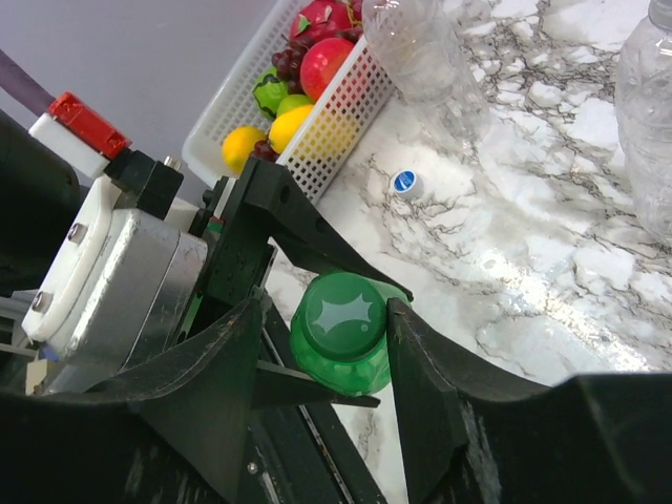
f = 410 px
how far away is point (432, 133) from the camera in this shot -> 426 millimetres
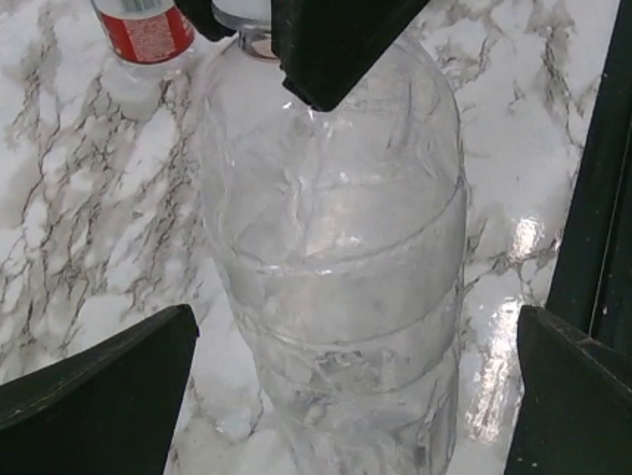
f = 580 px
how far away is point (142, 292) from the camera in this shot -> 373 millimetres
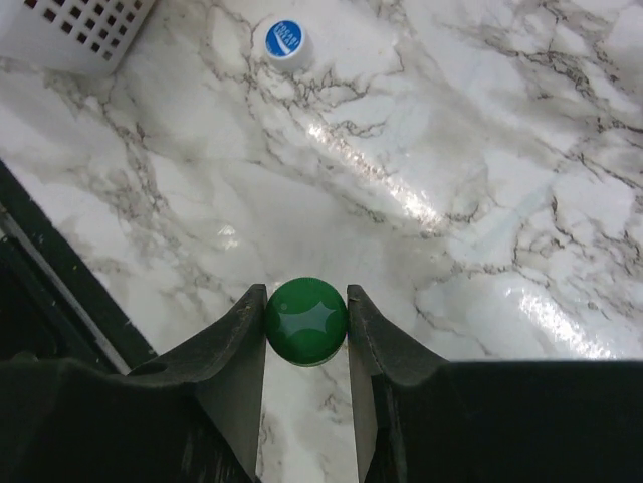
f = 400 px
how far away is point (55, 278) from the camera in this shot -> 300 millimetres
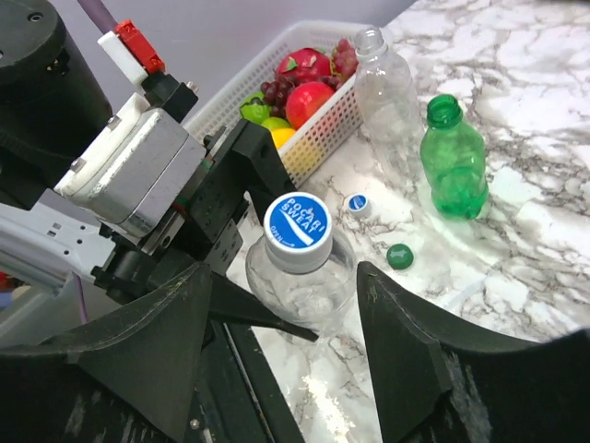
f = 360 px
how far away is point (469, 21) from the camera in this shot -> 620 millimetres
